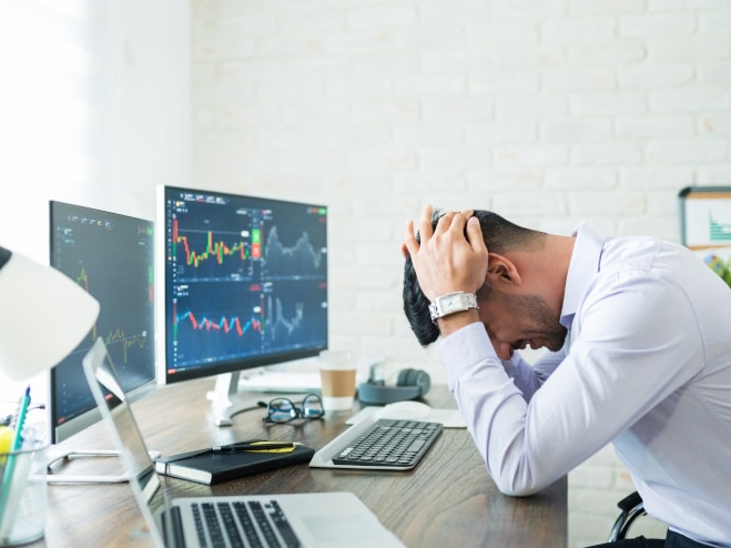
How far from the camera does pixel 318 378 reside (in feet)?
7.23

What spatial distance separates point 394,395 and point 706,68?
1.51 m

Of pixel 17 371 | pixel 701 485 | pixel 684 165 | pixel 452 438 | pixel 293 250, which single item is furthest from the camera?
pixel 684 165

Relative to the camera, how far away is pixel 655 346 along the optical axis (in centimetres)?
113

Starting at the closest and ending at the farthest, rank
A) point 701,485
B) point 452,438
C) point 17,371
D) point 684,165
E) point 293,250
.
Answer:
1. point 17,371
2. point 701,485
3. point 452,438
4. point 293,250
5. point 684,165

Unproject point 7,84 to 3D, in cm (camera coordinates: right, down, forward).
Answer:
(-87, -46, 209)

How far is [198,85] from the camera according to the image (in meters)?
3.04

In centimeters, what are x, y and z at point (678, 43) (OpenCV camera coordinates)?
(100, -73, 264)

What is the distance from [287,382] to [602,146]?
51.0 inches

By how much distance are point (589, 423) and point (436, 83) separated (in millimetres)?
1922

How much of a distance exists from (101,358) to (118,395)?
53 millimetres

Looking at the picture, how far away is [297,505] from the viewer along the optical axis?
1073mm

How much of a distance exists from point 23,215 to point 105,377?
1223 mm

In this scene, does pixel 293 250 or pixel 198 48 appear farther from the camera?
pixel 198 48

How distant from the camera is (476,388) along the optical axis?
122 centimetres

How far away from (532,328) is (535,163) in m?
1.43

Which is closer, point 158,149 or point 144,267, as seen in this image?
point 144,267

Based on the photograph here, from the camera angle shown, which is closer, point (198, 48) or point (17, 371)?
point (17, 371)

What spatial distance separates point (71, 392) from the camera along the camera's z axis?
1.26 meters

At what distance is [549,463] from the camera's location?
43.8 inches

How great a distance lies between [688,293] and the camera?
3.86ft

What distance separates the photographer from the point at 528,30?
2.74m

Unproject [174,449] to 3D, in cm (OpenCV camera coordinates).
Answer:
(-34, 31, 150)
